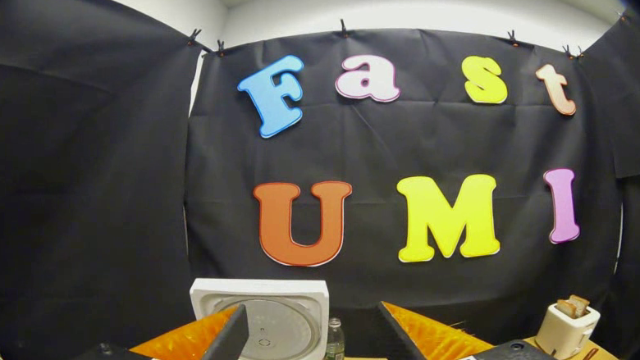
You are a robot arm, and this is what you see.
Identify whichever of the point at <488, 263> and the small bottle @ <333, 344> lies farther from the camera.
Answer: The point at <488, 263> lies farther out.
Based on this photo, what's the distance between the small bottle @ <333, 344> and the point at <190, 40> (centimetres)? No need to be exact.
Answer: ~127 cm
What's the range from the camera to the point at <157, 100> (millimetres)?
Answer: Approximately 715 mm.
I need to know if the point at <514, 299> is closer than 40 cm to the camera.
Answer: Nope.
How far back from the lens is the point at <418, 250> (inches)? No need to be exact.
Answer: Its depth is about 27 in.
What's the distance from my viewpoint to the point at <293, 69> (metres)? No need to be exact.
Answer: Depth: 0.89 m.
